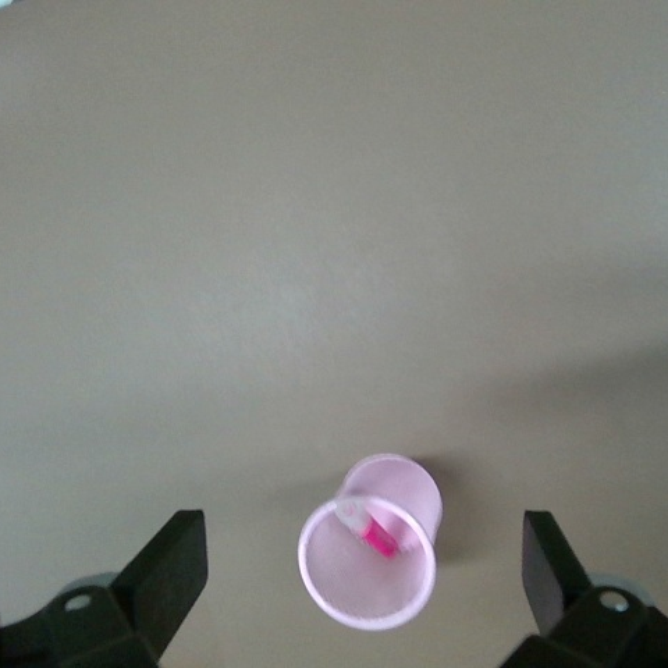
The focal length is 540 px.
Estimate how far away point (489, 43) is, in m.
0.396
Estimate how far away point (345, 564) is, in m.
0.411
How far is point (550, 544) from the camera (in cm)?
12.8
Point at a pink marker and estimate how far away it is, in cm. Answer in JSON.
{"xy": [354, 514], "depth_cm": 35.5}
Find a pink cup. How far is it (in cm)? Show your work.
Pixel: (369, 590)
Endpoints: (359, 627), (377, 456)
Apparent size = sqrt((377 - 359)**2 + (627 - 456)**2) = 172 px
Actual size ~ 12.7 cm
Distance from the camera = focal length * actual size / apparent size = 540 * 12.7 / 172 = 39.9 cm
